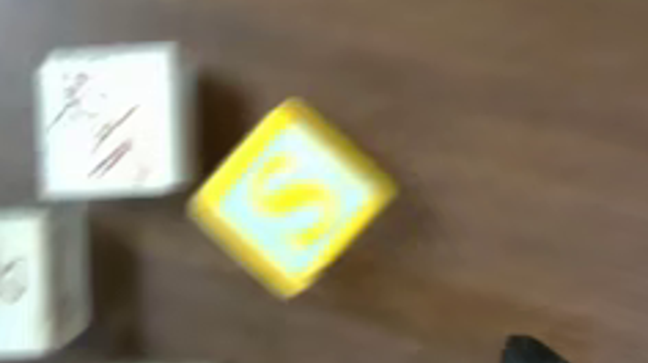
What width must the gripper clear to close on the numbered cube near (292, 193)? 3.3 cm.
At what distance from the camera does the white cube near (1, 257) appear? 19.0 cm.
